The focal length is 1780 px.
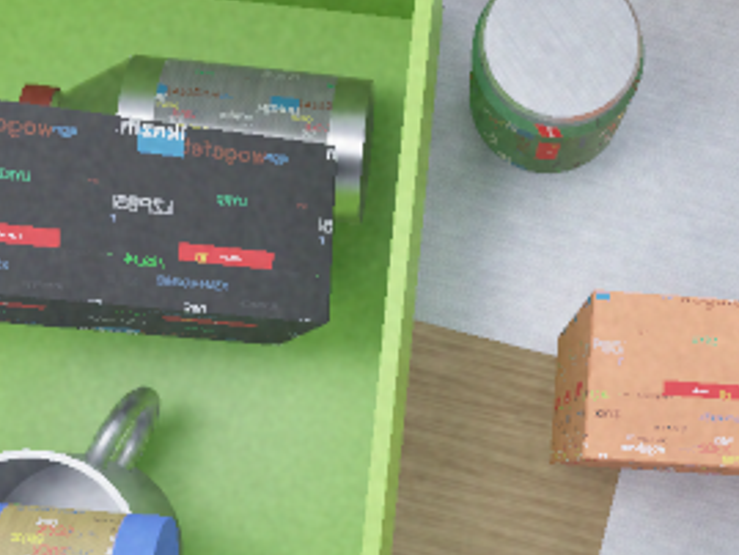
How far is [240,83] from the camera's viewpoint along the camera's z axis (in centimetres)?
79.8

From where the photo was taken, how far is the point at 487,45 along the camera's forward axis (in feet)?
2.432

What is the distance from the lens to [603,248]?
2.777ft

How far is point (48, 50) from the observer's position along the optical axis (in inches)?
34.03

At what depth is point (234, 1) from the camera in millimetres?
864

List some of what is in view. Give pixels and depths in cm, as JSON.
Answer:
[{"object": "box", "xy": [53, 215], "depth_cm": 68.8}]

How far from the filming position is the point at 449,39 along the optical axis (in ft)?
2.824
